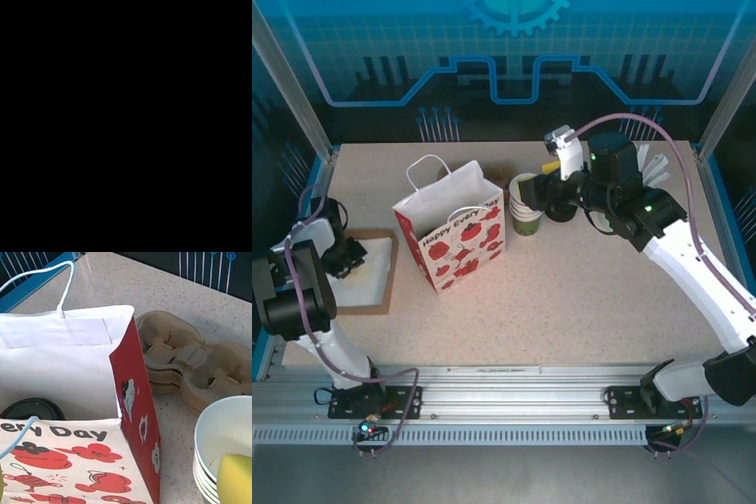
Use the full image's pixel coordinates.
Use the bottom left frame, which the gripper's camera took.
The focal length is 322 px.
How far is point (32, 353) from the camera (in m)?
0.35
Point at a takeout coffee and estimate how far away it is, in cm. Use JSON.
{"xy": [31, 410], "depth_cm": 39.1}
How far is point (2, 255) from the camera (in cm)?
74.8
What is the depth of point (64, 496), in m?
0.37
